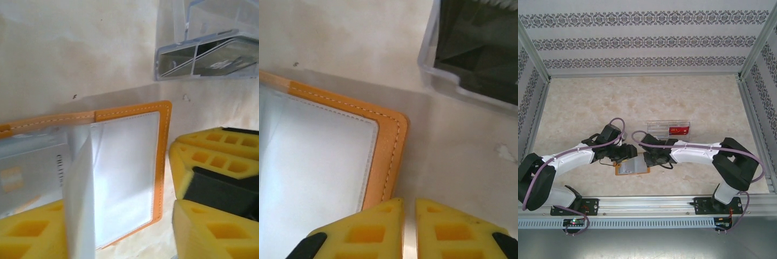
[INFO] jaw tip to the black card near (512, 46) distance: 7.0 cm
